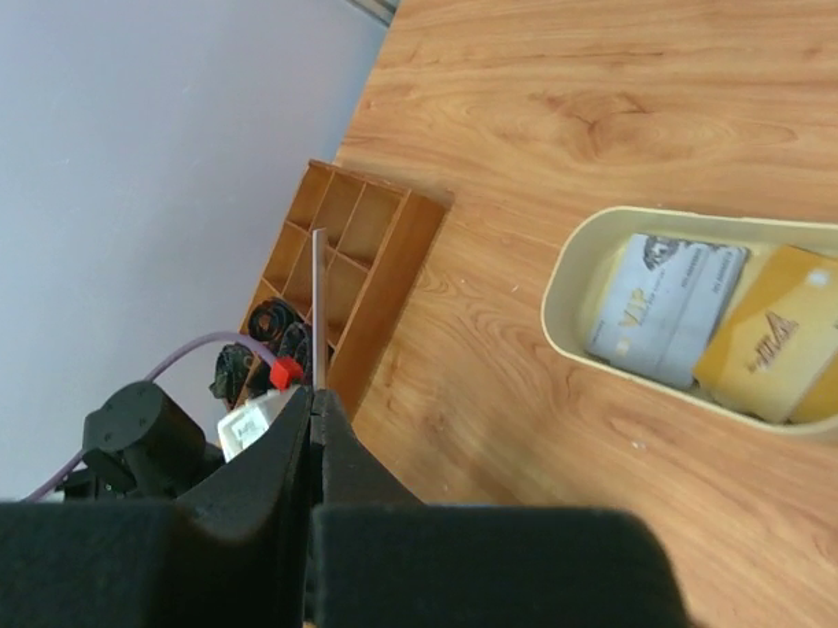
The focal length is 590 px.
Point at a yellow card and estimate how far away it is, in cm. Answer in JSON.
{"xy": [787, 336], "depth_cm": 30.5}
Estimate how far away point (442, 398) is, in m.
0.524
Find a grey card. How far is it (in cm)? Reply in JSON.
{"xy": [664, 303], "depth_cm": 36.6}
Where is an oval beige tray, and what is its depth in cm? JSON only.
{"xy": [724, 225], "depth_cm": 33.2}
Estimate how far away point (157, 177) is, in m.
0.776
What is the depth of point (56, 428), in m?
0.831
